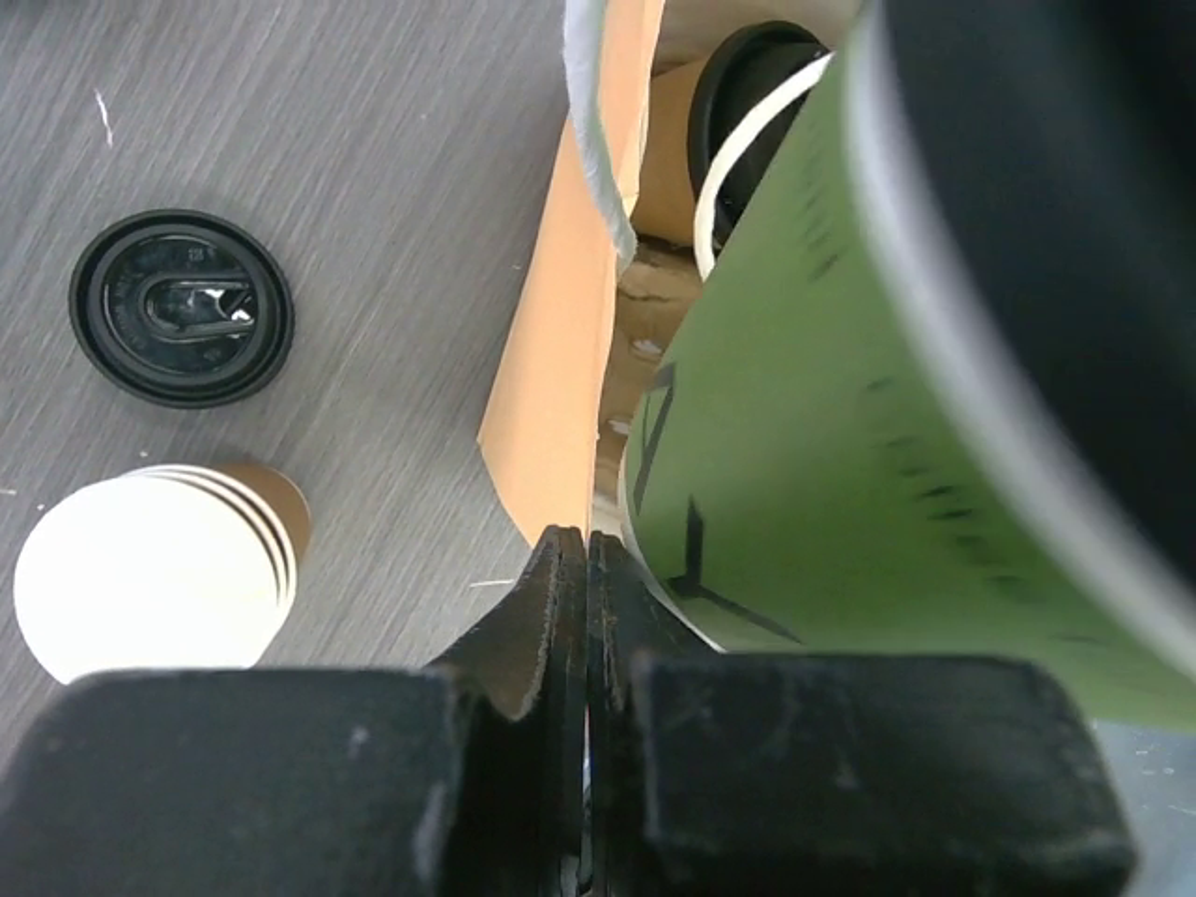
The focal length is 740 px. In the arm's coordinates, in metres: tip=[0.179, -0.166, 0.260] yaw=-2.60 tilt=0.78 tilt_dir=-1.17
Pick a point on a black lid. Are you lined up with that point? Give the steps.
Black lid: pixel (180, 299)
Spot straight below the gripper: (522, 435)
Offset right in the picture ≈ -0.150 m
Offset up in the picture ≈ 0.065 m
Picture right, in the arm's axes = (cos(yaw), sin(yaw)) = (cos(-2.60), sin(-2.60)) = (-0.857, -0.516)
Picture up, in the arm's axes = (-sin(yaw), cos(yaw)) = (0.516, -0.857)
Move = offset right * picture right + offset up * picture up = -0.150 * (-0.857, -0.516) + 0.065 * (0.516, -0.857) = (0.162, 0.022) m
Goal = tip + move = (0.179, -0.166) + (0.162, 0.022) = (0.341, -0.144) m
Length of the move = sqrt(0.162^2 + 0.022^2) = 0.163 m
Lined up (within 0.02 m)? 0.163 >= 0.02, so no
